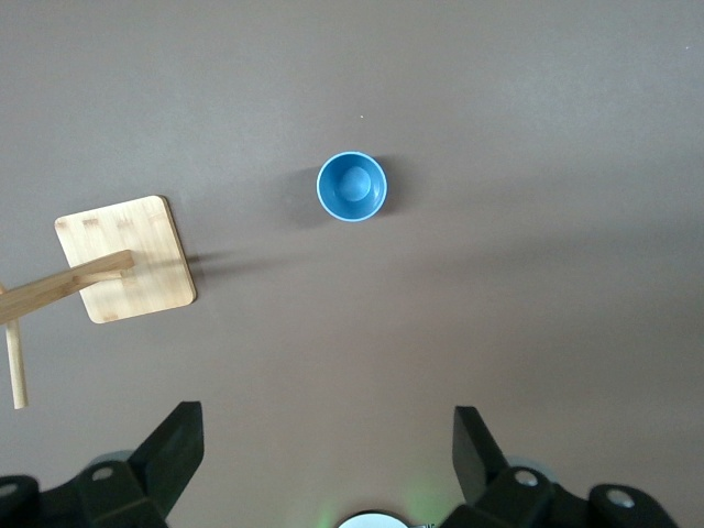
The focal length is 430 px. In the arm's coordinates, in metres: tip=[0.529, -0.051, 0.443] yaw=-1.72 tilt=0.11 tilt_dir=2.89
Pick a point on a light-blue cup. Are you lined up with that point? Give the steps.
Light-blue cup: pixel (350, 178)
Where the gripper would land: (351, 251)
Gap right in the picture ≈ 0.000 m
Gap up in the picture ≈ 0.100 m
Picture right, in the arm's axes = (cos(yaw), sin(yaw)) = (cos(-1.72), sin(-1.72)) = (-0.149, -0.989)
Picture up, in the arm's axes = (-sin(yaw), cos(yaw)) = (0.989, -0.149)
Move = gap right × picture right + gap up × picture up = 0.000 × (-0.149, -0.989) + 0.100 × (0.989, -0.149) = (0.099, -0.015) m
Goal = tip + move = (0.529, -0.051) + (0.099, -0.015) = (0.628, -0.066) m
Distance to move = √(0.099² + (-0.015)²) = 0.100 m
Lined up (within 0.02 m)? 0.100 ≥ 0.02, so no
